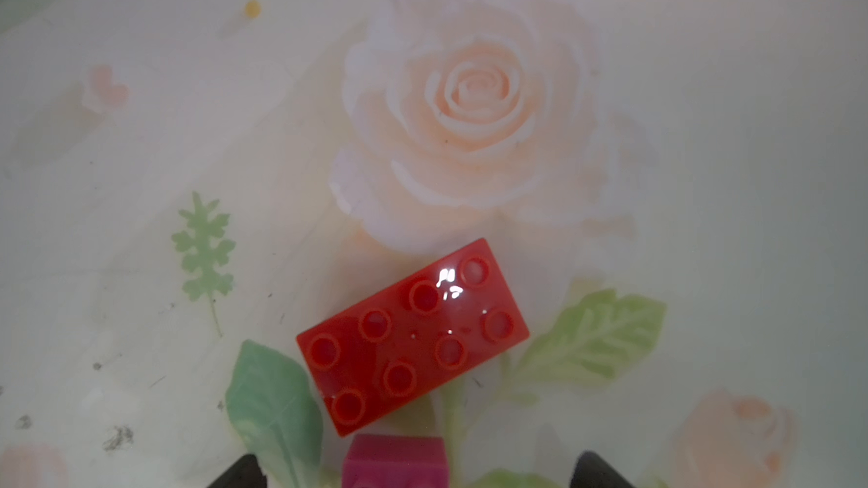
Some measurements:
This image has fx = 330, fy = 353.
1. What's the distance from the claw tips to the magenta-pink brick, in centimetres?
1.2
